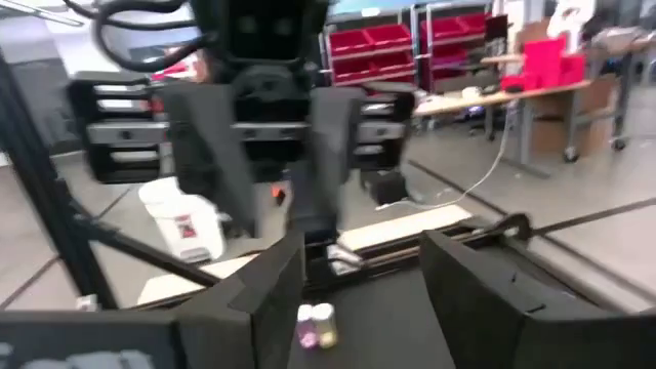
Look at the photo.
sensor-to-spot at (505, 41) distance: 420 cm.
farthest of the spot at (633, 303) and the spot at (523, 63): The spot at (523, 63).
measured depth of the spot at (602, 50): 278 cm.
the spot at (539, 54) camera range: 255 cm.
distance camera to the spot at (305, 90): 20 cm.
